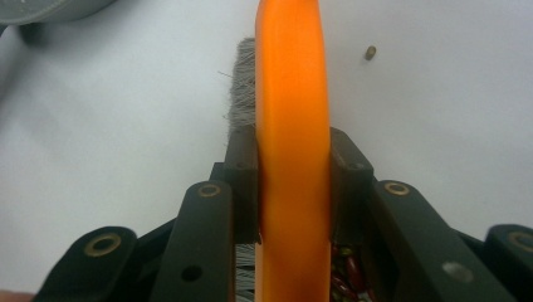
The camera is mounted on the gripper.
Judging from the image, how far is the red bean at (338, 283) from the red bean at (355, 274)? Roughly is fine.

About 9 mm.

